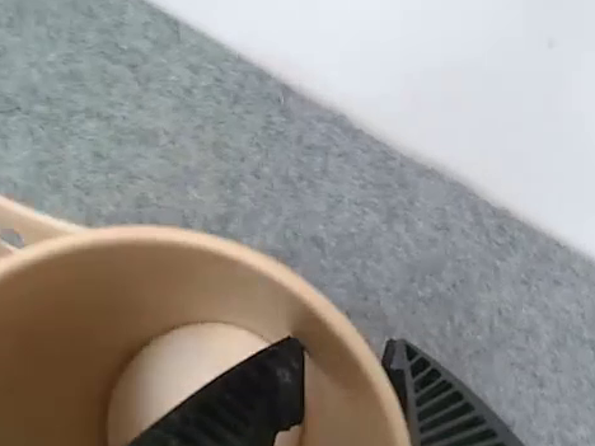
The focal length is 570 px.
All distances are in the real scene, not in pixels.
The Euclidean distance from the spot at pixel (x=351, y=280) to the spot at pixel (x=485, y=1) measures 17.6 centimeters.
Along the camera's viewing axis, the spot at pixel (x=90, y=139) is 34.5 centimeters out.
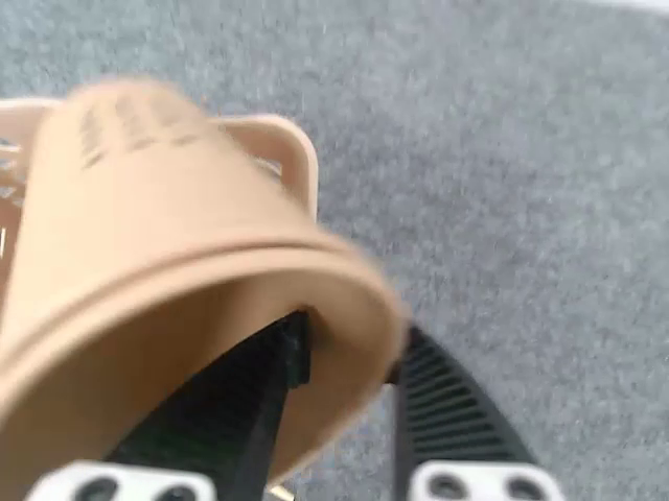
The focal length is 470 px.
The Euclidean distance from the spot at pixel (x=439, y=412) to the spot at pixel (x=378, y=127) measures 26.3 centimeters.
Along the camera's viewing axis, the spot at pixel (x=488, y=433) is 8.8 centimeters out.
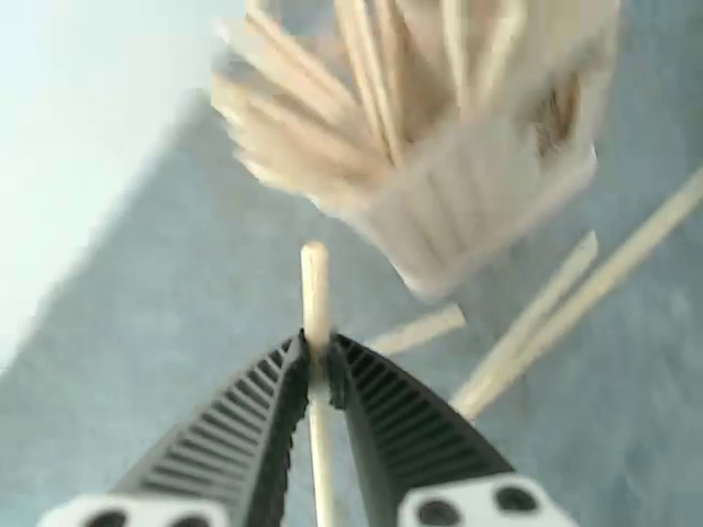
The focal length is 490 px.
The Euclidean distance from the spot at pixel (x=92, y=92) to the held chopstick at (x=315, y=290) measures 35.7 centimeters.
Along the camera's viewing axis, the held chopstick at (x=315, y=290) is 12.4 centimeters out.
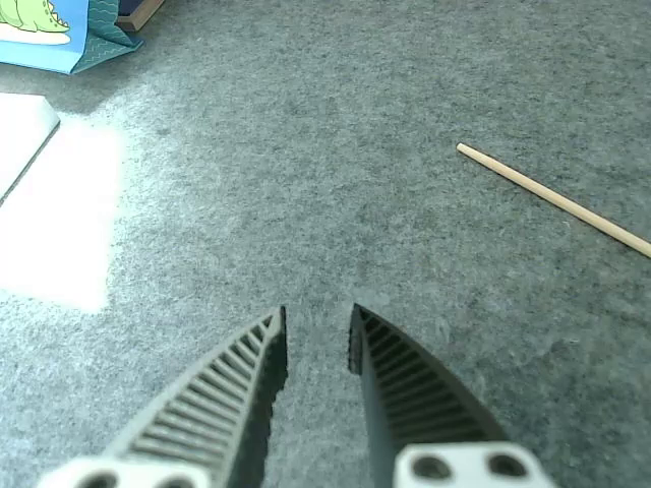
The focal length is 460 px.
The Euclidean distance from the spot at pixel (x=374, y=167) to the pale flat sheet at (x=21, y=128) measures 25.2 centimeters.
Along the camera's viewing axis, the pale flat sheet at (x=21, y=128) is 32.7 centimeters out.
